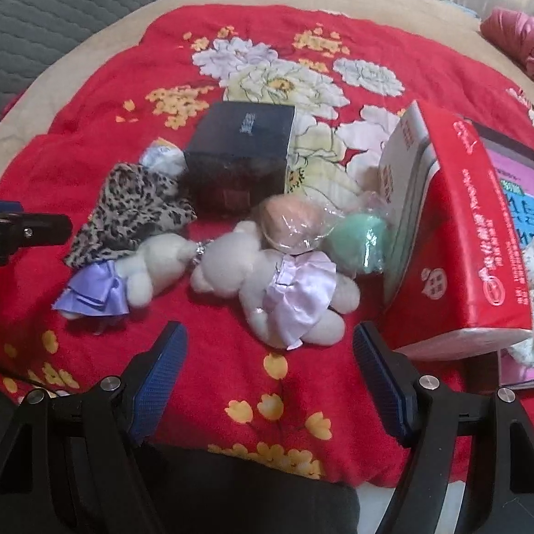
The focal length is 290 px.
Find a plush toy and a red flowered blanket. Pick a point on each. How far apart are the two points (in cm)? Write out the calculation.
Plush toy: at (292, 300), depth ≈ 16.0 cm
Red flowered blanket: at (297, 412), depth ≈ 15.4 cm
Gap across the image ≈ 7.1 cm
Depth gap = 16.0 − 15.4 = 0.6 cm
Total distance = √(gap across the image² + depth gap²) = √(7.1² + 0.6²) = 7.1 cm
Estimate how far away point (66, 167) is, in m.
0.243
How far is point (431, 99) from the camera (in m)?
0.328
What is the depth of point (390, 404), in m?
0.074
